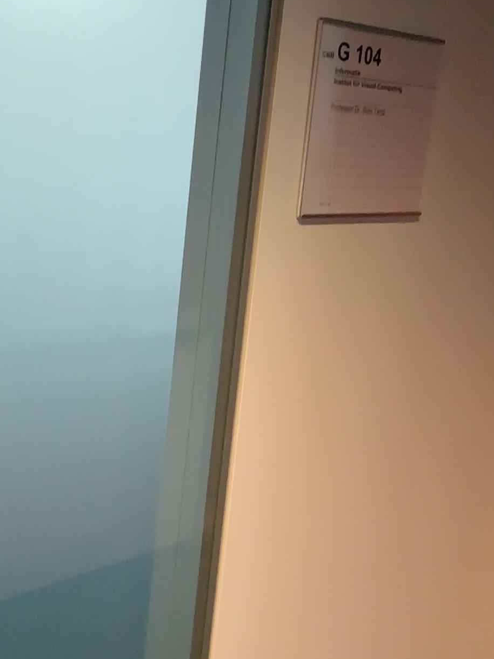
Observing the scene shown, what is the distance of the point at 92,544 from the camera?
3.32 ft

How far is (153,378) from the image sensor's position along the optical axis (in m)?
1.01

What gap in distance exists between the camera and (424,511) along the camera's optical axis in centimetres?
128

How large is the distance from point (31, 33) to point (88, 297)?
10.9 inches

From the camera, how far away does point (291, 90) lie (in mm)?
890

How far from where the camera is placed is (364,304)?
106 cm

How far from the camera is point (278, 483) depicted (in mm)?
1043

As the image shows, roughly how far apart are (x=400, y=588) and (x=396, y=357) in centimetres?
37

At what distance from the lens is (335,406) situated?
1.08 meters

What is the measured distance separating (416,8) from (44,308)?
550 mm

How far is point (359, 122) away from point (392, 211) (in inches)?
5.1

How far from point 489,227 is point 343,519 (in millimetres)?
448

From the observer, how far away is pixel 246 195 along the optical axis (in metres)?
0.90

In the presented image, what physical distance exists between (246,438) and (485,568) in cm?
65

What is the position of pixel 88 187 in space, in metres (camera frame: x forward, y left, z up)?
(0.88, 0.16, 0.15)

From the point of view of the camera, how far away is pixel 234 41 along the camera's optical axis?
2.86 ft

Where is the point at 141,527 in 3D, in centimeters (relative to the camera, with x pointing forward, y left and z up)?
(105, 13, -23)

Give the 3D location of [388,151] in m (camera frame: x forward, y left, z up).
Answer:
(1.01, -0.17, 0.21)
